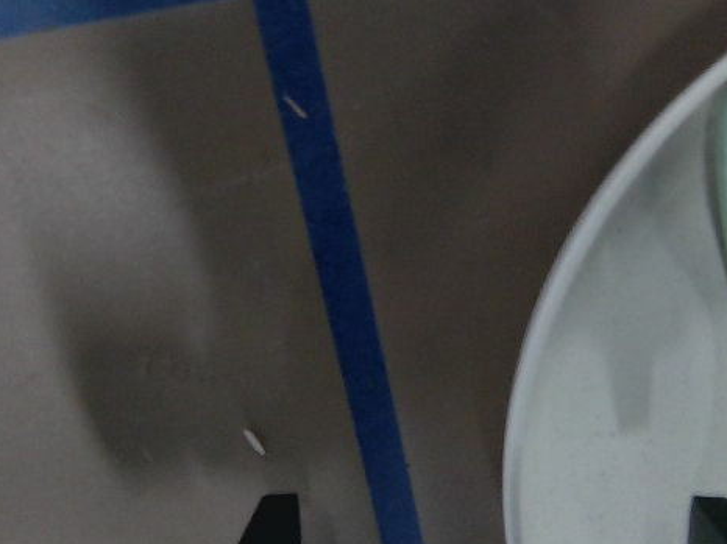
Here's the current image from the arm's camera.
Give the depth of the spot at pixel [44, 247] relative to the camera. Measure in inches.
5.9 inches or so.

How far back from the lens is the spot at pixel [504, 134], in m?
About 0.157 meters.

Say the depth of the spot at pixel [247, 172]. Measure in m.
It's about 0.152 meters away.

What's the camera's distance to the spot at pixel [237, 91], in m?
I'd say 0.147 meters.

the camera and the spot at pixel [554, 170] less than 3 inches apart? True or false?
False

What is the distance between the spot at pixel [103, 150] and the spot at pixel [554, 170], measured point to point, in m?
Approximately 0.094 meters.

